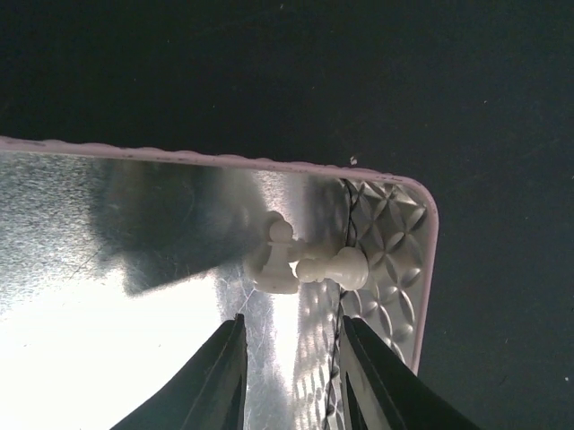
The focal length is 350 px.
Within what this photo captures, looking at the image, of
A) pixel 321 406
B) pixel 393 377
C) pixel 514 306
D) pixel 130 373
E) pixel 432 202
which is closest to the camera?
pixel 393 377

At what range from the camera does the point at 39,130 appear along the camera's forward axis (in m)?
0.101

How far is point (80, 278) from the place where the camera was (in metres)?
0.109

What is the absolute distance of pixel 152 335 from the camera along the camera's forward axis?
0.120 m

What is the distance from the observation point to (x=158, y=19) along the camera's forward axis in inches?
4.17

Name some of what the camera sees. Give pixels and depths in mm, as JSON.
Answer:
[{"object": "pink tray", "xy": [408, 269], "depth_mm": 103}]

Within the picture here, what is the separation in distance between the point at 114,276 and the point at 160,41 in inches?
2.96

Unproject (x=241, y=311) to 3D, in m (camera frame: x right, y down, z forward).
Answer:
(-0.015, 0.035, 0.129)

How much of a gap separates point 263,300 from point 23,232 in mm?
79

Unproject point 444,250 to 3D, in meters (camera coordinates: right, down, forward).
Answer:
(0.073, 0.016, 0.159)

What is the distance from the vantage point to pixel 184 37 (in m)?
0.109

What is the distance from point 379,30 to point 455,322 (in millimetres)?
136

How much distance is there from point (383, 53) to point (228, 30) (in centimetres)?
6.0

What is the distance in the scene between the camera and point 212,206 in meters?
0.119

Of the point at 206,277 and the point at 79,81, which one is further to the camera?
the point at 206,277

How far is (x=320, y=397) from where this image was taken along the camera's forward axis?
0.148 m

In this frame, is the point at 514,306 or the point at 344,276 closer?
the point at 344,276

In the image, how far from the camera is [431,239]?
95 millimetres
